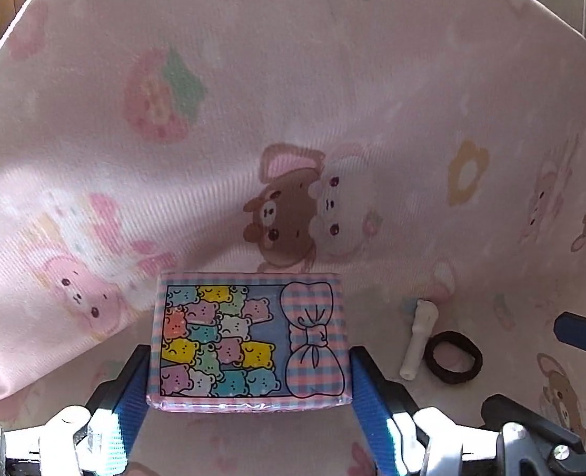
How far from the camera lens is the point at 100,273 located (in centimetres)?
11.9

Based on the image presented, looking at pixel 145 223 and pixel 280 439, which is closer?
pixel 145 223

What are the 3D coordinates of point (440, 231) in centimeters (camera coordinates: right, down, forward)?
(8.0, -0.5, 16.3)

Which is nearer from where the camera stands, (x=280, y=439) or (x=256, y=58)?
(x=256, y=58)

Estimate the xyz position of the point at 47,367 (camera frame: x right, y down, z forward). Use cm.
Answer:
(-12.3, 6.5, 11.9)

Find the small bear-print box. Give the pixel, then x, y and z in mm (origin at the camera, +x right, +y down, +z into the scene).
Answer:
(251,340), at (-14, 35, 106)

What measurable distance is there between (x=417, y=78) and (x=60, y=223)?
0.471ft

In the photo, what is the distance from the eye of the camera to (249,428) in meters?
0.133

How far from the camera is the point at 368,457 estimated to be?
0.126 m

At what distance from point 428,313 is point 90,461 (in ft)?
0.614

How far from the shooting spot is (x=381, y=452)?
0.248ft

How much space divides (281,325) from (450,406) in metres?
0.119

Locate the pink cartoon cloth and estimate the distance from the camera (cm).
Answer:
(251, 98), 9.7 cm

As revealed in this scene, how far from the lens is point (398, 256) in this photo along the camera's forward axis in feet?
0.559

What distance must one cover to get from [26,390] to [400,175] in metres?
0.225

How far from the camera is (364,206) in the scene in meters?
0.150

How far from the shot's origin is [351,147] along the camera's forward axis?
0.411ft

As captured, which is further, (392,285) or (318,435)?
(392,285)

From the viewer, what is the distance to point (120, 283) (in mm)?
132
